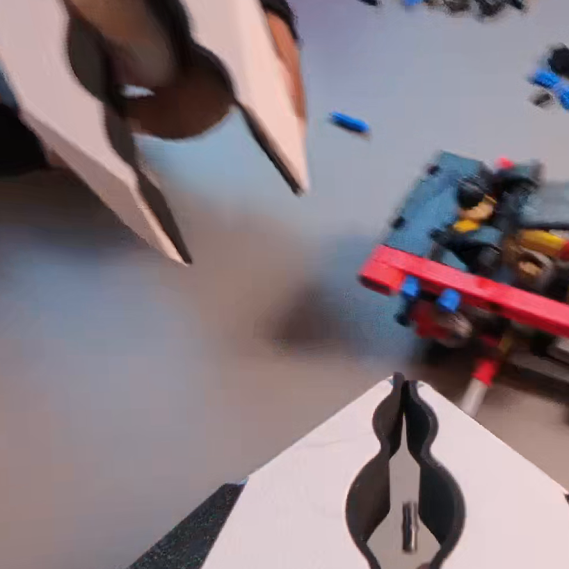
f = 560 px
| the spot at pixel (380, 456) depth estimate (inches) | 4 |
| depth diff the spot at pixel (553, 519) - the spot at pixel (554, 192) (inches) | -5 |
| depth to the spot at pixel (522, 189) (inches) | 8 |
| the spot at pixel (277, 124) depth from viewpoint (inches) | 8 |
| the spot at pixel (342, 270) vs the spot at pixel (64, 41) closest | spot at pixel (64, 41) |
